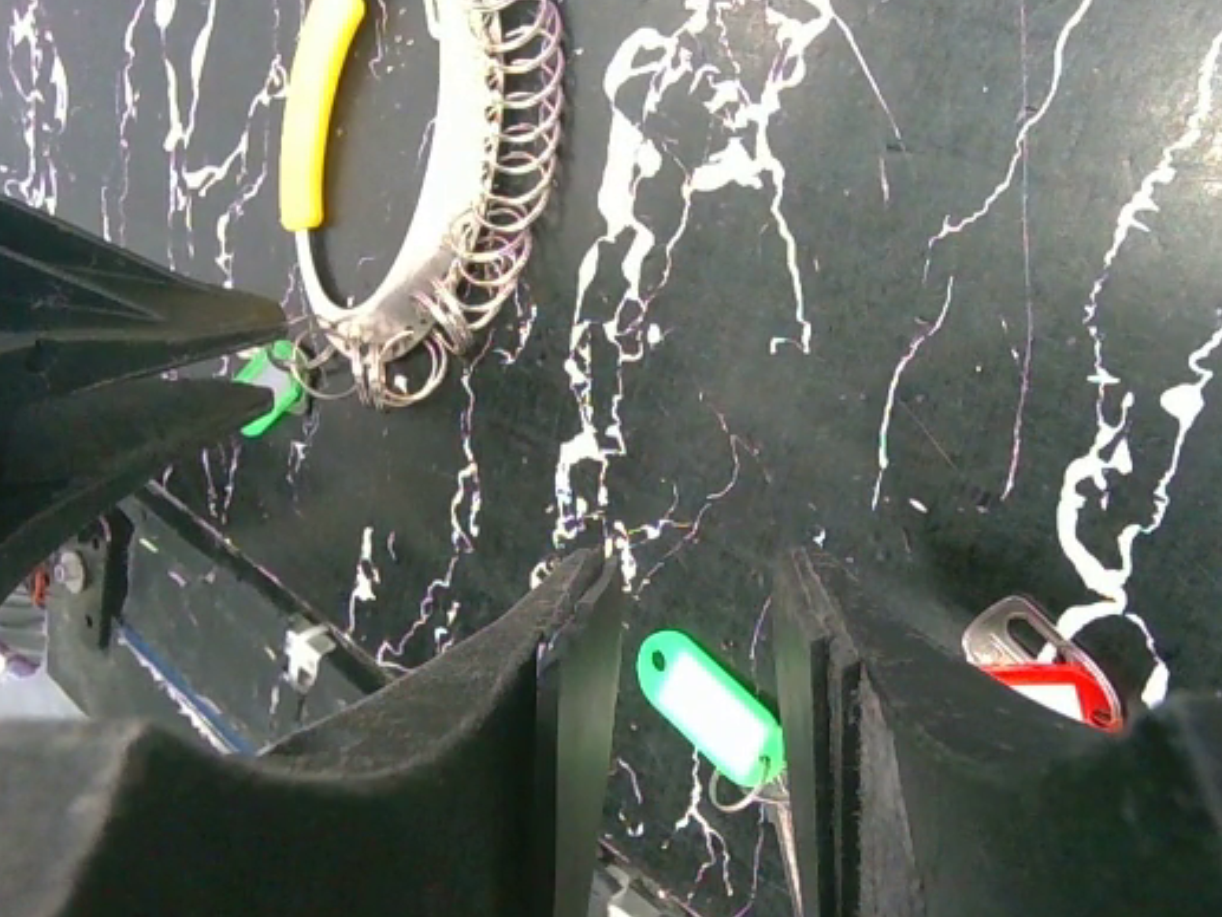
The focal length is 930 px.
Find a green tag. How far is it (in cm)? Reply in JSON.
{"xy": [681, 681], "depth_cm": 24.0}
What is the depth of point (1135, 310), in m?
0.176
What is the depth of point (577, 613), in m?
0.115
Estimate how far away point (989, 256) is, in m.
0.190
